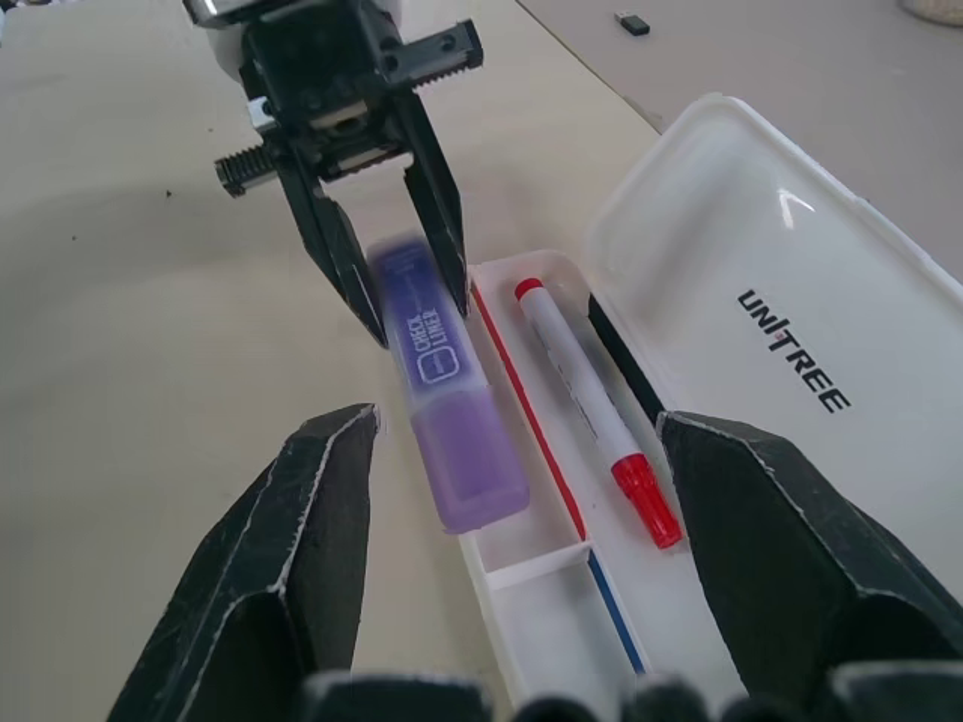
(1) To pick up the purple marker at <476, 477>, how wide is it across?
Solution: ~2.4 cm
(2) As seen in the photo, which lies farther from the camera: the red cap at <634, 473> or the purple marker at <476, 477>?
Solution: the red cap
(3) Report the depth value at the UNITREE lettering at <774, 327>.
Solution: ~20.3 cm
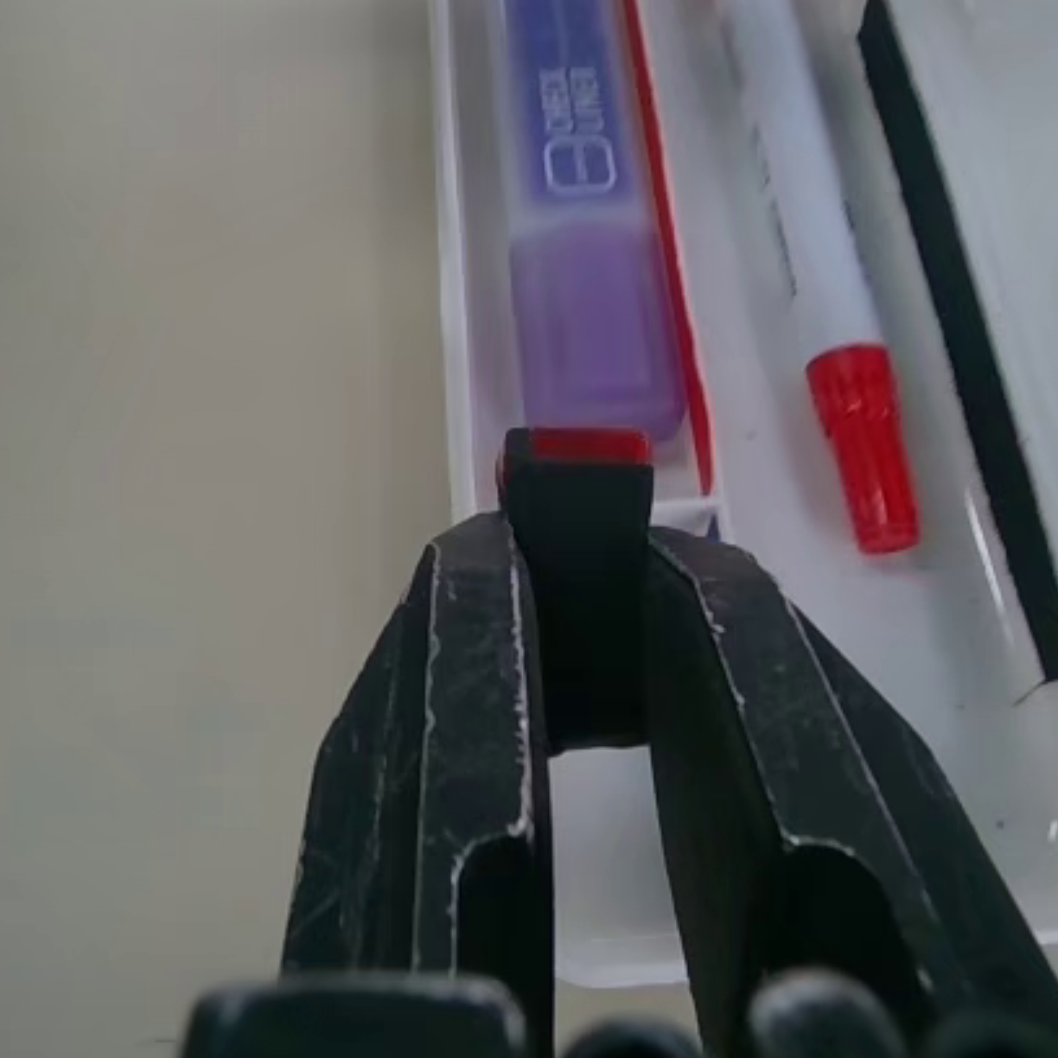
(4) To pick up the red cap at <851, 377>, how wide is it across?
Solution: ~1.0 cm
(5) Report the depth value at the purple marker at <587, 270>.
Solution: ~17.4 cm
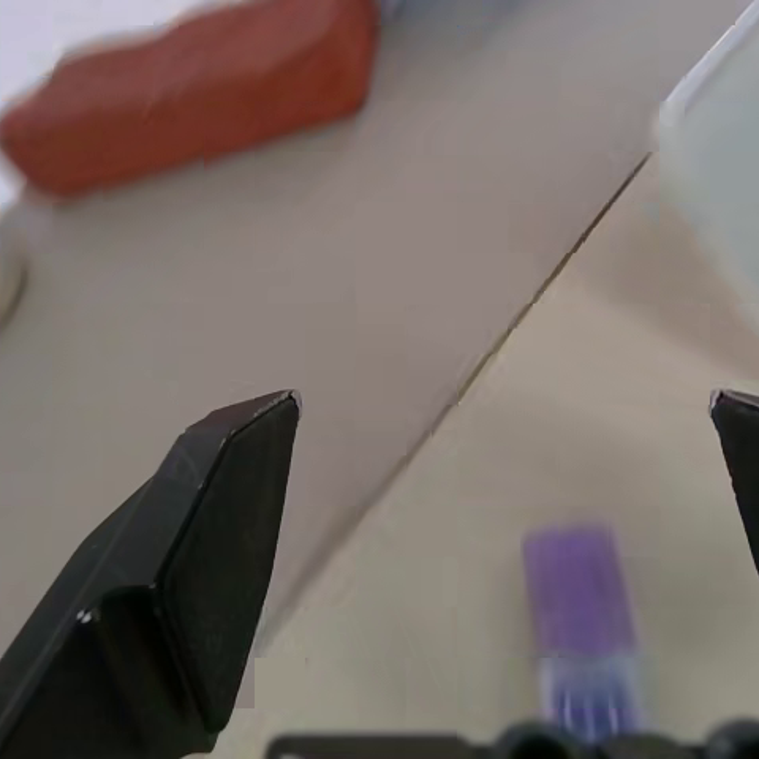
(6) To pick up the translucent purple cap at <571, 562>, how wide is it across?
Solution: ~2.6 cm
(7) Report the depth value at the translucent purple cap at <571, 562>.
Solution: ~16.8 cm
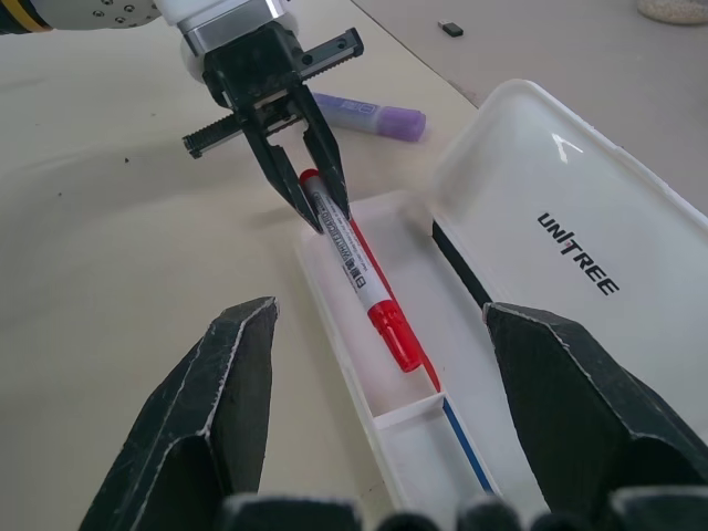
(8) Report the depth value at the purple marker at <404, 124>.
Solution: ~33.5 cm
